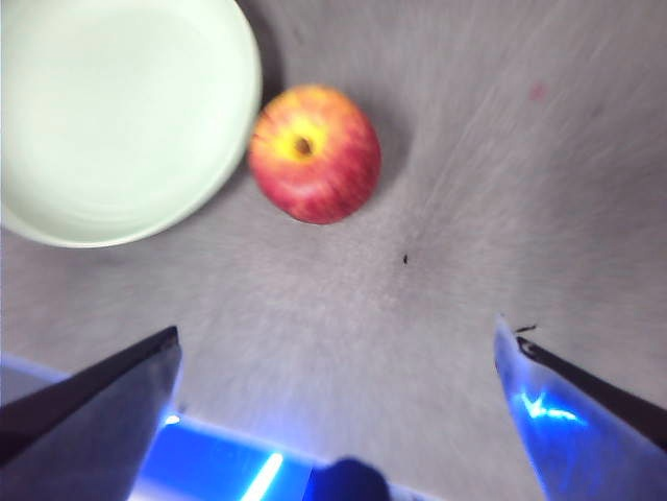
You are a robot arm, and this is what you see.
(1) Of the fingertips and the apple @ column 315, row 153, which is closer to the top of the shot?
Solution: The apple @ column 315, row 153.
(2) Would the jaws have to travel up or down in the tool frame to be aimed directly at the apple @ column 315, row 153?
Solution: up
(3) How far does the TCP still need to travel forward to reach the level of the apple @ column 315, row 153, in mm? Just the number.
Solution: 124
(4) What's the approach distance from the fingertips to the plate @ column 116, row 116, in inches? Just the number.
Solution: 8.2
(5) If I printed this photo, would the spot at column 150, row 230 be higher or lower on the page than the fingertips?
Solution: Higher.
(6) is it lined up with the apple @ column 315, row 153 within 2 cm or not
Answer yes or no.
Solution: No.
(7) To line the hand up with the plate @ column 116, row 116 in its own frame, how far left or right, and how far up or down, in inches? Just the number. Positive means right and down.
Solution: (-5.9, -1.6)
